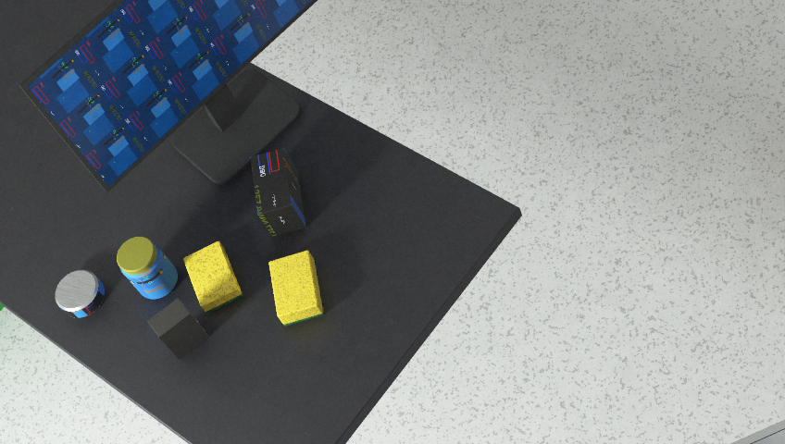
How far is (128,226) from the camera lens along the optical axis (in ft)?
8.871

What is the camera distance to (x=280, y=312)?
2478 millimetres

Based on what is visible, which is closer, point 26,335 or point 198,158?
point 198,158

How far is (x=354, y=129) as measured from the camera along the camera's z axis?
2.681m

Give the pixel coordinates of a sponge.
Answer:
(296, 288)

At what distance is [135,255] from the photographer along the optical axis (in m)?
2.531

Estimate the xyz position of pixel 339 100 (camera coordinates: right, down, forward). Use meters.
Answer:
(-0.142, -0.324, 3.866)

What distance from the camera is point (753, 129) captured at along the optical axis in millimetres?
3499

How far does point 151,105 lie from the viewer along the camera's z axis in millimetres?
2556

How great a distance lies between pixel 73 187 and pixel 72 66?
0.457 meters

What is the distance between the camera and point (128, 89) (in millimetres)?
2494

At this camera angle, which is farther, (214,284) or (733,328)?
(733,328)

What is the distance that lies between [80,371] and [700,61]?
1.740 metres

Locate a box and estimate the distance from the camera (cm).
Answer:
(278, 192), 255.2 cm

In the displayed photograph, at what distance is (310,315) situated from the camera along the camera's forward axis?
2.493 m

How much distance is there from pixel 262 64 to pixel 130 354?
1.588 metres

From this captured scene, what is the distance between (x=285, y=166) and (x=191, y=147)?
0.258 m

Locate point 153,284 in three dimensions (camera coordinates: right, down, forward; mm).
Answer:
(-422, 110, 2557)
